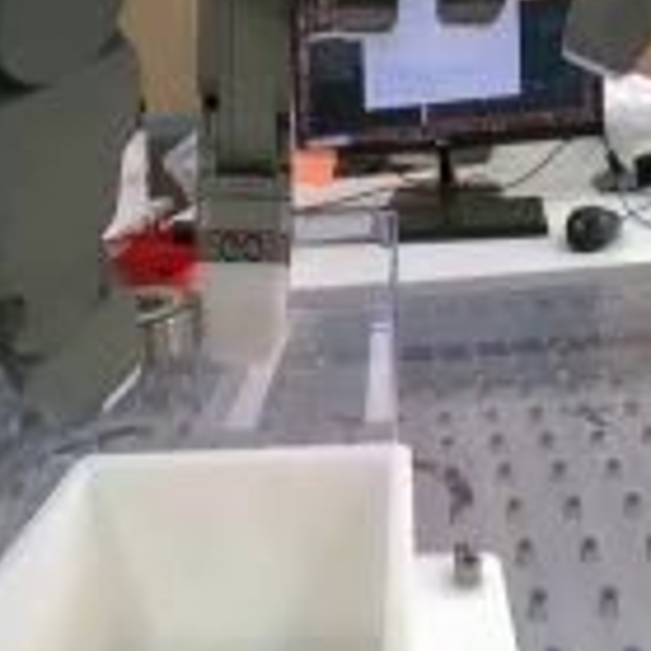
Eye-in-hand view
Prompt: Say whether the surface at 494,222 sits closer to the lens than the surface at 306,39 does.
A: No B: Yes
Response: B

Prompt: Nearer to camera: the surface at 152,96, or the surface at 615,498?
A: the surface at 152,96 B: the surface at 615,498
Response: B

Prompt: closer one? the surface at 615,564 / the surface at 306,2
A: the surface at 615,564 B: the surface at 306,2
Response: A

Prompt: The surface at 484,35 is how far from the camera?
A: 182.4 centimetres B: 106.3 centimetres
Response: B

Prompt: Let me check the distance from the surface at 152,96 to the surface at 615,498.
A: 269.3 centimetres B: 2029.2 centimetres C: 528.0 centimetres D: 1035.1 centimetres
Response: A

